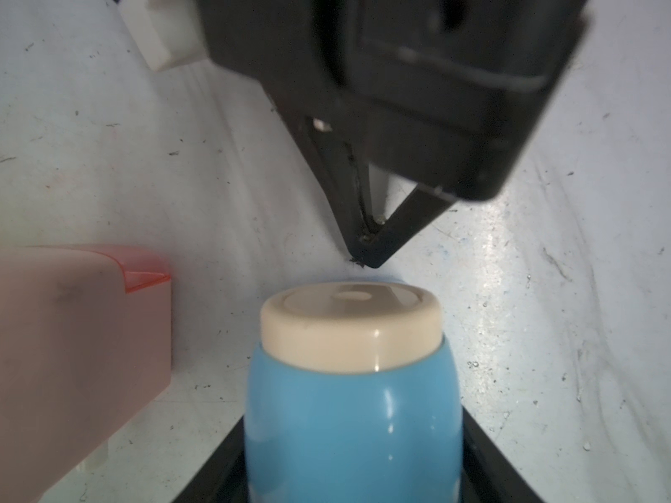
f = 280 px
Operator: Can you tell how far the spot at pixel (509, 448) is from the camera?
[a] 22.1 cm [b] 14.0 cm [c] 35.0 cm
Robot: b
Operator: What is the Euclidean distance between the spot at pixel (204, 244) and the spot at pixel (612, 74)?
[a] 19.8 cm [b] 35.3 cm
Robot: a
Operator: Now find how far the spot at pixel (178, 272) is from the spot at pixel (657, 405).
[a] 24.1 cm [b] 102.3 cm [c] 63.2 cm [d] 39.0 cm
Robot: a
Operator: distance from camera to the spot at pixel (580, 228)?
[a] 7.0 cm [b] 23.8 cm [c] 3.8 cm [d] 12.9 cm
Robot: d
Operator: Check whether the distance from the camera to the spot at pixel (657, 405) is below 6 cm.
[a] No [b] Yes
Robot: a
Operator: Is distance camera to the spot at pixel (204, 244) smaller than 30 cm?
[a] Yes [b] No
Robot: a
Operator: Let me check the distance from the spot at pixel (157, 369) to the spot at pixel (509, 448).
[a] 17.3 cm [b] 32.8 cm [c] 9.1 cm
Robot: a
